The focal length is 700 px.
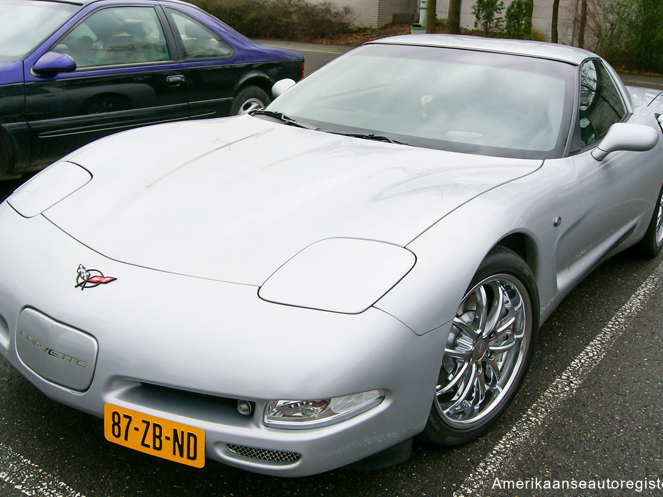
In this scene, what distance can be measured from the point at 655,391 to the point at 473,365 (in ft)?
3.36

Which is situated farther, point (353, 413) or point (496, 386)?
point (496, 386)

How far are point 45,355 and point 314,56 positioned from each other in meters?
15.2

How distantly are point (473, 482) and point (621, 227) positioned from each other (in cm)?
186

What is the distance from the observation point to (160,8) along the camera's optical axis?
5.76 m

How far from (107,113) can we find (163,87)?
547 millimetres

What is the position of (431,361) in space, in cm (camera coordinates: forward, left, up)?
(208, -30, -34)

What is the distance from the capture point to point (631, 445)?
2567 millimetres

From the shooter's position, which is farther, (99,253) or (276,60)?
(276,60)

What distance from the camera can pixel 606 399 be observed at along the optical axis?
2.88 m

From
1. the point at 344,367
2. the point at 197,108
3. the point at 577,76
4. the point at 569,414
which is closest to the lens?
the point at 344,367

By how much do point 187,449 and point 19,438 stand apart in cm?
83

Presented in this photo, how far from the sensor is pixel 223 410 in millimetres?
1963

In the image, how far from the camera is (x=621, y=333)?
11.5ft

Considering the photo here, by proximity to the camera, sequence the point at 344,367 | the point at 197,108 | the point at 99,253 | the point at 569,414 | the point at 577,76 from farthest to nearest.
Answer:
the point at 197,108, the point at 577,76, the point at 569,414, the point at 99,253, the point at 344,367

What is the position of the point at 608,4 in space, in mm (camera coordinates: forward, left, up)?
(15960, -6309, 5564)

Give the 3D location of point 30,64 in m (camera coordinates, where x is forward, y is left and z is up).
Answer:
(4.69, 2.03, 1.24)

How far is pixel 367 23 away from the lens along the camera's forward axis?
21.1 m

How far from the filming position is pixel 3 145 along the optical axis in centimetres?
463

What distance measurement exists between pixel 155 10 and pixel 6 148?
1826 mm

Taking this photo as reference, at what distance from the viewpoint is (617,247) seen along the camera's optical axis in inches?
146

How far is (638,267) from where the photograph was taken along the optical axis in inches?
174

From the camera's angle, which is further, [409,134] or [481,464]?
[409,134]
